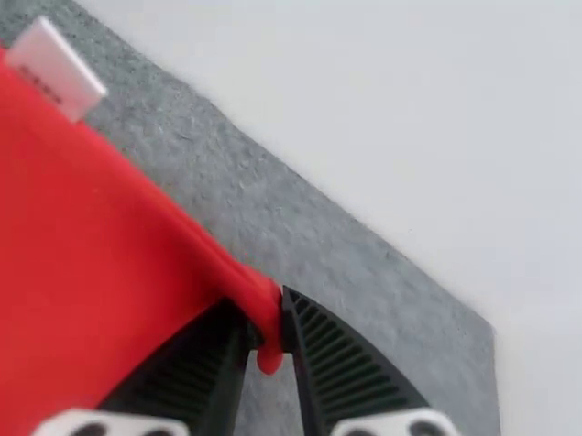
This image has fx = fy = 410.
Query: Could you estimate how far point x=504, y=240 is from the camera?
Result: roughly 36.8 cm
Query: Which is closer to where the photo was taken from, point x=382, y=223 or point x=319, y=70?
Result: point x=319, y=70
Query: Camera distance of point x=12, y=34?
Result: roughly 21.7 cm
Query: depth from camera for point x=511, y=399
Result: roughly 41.4 cm
Query: How far does point x=504, y=240 sit from point x=474, y=333?
Result: roughly 11.2 cm
Query: What is the depth value of point x=474, y=333?
Result: roughly 42.2 cm
